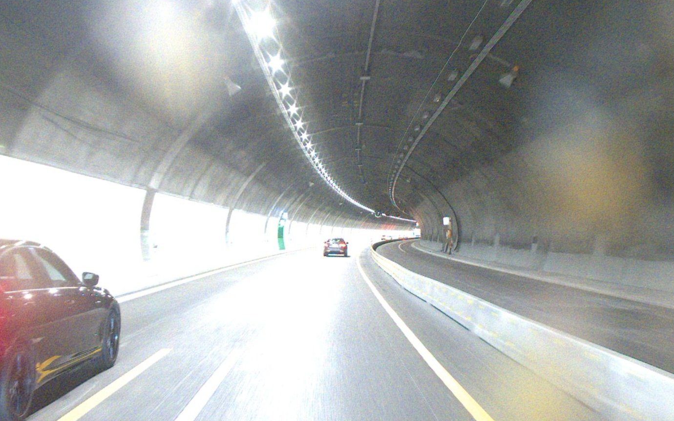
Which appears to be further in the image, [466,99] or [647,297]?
[466,99]

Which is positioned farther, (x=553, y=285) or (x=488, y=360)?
(x=553, y=285)

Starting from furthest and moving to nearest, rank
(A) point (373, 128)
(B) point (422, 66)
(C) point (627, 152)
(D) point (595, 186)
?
(A) point (373, 128)
(B) point (422, 66)
(D) point (595, 186)
(C) point (627, 152)

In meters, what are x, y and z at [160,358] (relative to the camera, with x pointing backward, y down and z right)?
(-9.85, 1.77, -2.21)

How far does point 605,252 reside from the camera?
2850 centimetres

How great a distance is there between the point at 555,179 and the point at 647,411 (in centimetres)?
2843

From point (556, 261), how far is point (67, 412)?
30185 millimetres

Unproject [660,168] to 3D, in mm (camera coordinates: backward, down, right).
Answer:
(-23254, -1176, 9499)

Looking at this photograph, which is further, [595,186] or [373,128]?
[373,128]

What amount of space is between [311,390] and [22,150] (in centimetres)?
1140

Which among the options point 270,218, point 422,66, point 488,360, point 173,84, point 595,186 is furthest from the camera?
point 270,218

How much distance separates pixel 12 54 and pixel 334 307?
8105 mm

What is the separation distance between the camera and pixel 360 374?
28.9 ft

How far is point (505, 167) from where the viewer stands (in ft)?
132

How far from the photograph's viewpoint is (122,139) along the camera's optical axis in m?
22.7

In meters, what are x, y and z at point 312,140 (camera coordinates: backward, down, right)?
(-52.27, -4.39, -1.62)

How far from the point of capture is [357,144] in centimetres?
5780

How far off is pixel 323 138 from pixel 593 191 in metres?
26.0

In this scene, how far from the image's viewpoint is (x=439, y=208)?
78857mm

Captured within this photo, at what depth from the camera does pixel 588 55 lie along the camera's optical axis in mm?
22074

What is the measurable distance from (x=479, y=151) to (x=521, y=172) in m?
4.38

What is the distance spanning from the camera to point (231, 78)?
88.2ft

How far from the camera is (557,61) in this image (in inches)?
938
